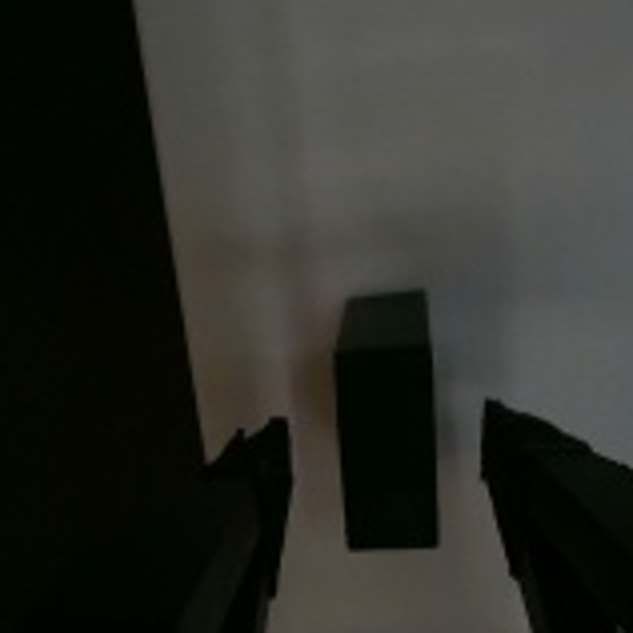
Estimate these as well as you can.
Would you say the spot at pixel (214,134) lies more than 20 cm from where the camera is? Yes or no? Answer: No.
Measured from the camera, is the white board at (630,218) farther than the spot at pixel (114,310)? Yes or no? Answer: No.
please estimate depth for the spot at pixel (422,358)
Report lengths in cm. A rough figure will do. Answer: 13 cm.
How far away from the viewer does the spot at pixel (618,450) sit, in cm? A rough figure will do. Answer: 16 cm.
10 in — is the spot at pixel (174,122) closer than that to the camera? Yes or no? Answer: Yes.
